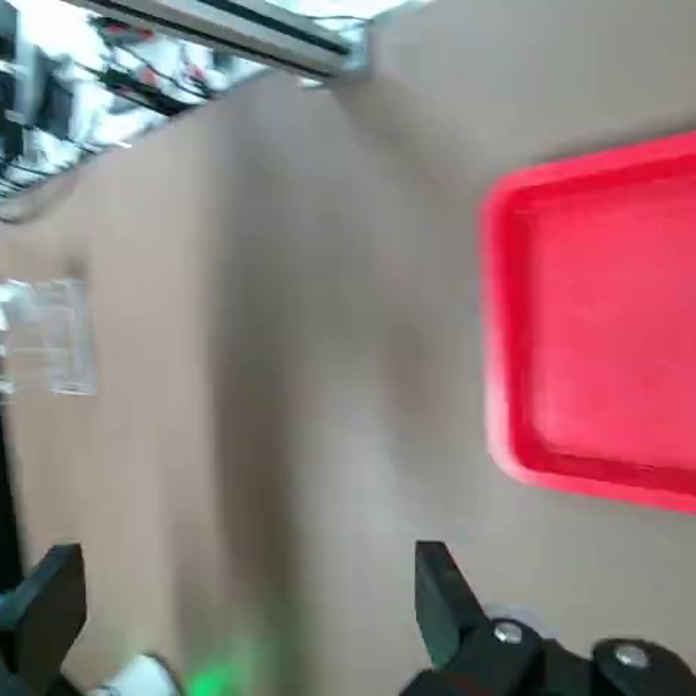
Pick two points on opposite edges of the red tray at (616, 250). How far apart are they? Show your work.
Actual span: about 26.1 cm
Edges: (614, 151), (614, 498)
Apparent span = 498 - 151 = 347 px
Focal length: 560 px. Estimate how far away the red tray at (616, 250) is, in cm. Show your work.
Distance = focal length * actual span / apparent span = 560 * 26.1 / 347 = 42.1 cm
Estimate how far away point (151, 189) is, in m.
0.859
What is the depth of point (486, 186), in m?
0.499
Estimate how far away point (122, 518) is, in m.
1.068
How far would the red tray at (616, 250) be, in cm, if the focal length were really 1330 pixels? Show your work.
Distance = focal length * actual span / apparent span = 1330 * 26.1 / 347 = 100.0 cm
